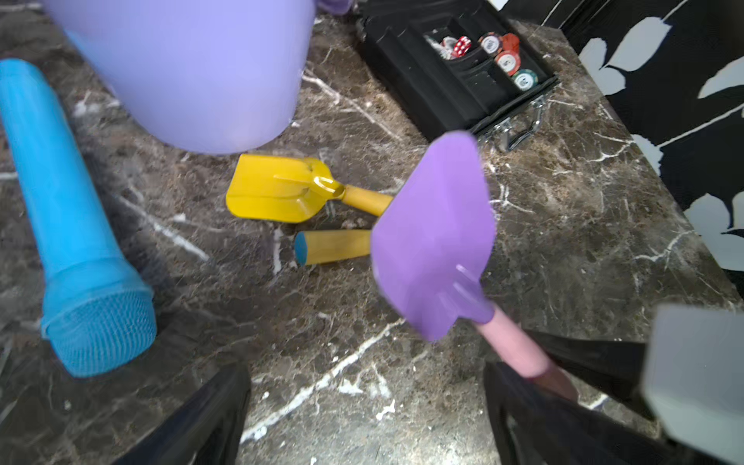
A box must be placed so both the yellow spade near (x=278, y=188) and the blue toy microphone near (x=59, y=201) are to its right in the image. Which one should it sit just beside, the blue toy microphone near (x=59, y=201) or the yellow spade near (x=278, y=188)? the blue toy microphone
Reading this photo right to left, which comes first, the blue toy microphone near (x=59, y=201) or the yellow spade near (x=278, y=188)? the yellow spade
